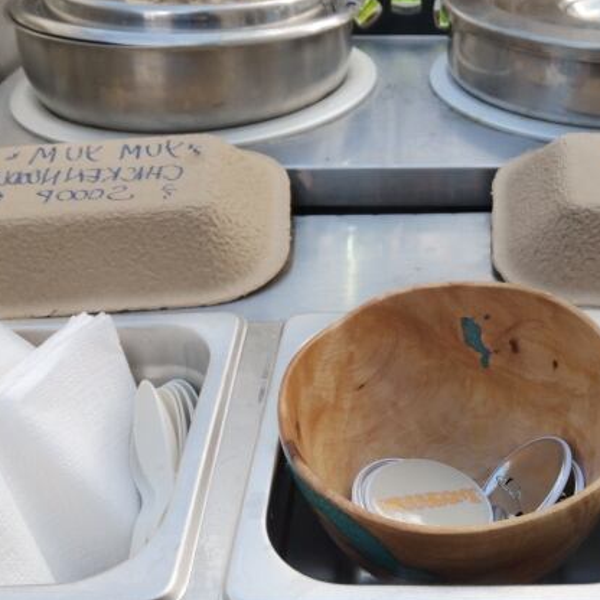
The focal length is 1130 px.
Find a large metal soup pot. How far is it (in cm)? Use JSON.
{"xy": [186, 35], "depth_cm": 65.4}
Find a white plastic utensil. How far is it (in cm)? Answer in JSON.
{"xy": [153, 462], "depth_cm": 47.1}
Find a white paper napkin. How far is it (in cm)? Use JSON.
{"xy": [46, 465], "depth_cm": 43.9}
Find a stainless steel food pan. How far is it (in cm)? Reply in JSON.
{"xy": [581, 590], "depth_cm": 40.6}
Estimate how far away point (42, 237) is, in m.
0.552
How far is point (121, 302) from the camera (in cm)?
55.7
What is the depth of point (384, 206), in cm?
66.3
